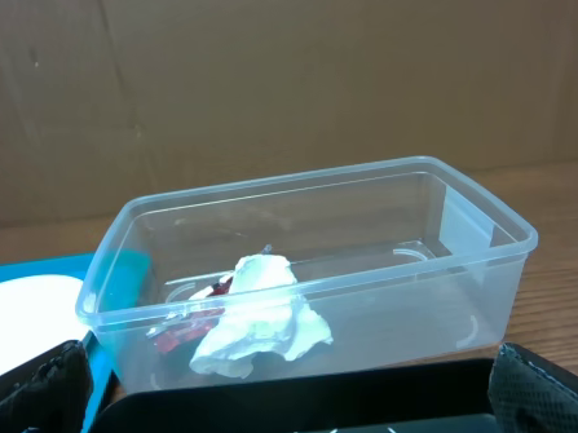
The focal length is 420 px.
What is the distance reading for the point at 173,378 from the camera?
0.975 ft

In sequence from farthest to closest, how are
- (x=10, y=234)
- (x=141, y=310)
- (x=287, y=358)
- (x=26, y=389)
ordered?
1. (x=10, y=234)
2. (x=287, y=358)
3. (x=141, y=310)
4. (x=26, y=389)

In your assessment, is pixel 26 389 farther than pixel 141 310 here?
No

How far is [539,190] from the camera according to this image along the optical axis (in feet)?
1.843

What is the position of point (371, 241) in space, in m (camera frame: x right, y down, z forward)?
(0.091, 0.027, 0.465)

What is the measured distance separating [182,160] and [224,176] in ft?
0.206

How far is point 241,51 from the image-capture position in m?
0.539

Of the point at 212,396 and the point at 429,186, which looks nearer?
the point at 212,396

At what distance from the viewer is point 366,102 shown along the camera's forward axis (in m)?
0.582

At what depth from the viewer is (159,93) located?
0.556 metres

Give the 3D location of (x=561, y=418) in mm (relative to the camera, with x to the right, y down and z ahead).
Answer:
(46, 34, 71)

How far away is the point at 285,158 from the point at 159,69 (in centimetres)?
20.7

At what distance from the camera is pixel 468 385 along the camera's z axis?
0.888 feet

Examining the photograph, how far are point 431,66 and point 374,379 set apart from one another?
451mm

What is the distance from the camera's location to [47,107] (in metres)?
0.553

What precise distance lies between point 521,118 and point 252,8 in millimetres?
413

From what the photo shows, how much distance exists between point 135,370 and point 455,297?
0.229m

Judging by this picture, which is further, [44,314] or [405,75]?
[405,75]

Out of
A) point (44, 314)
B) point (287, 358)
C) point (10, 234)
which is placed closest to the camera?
point (287, 358)

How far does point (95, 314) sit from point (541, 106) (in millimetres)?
635

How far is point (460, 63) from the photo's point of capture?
566 millimetres

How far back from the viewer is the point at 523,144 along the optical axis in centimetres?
62.7

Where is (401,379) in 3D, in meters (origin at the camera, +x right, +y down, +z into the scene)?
(0.071, 0.103, 0.266)
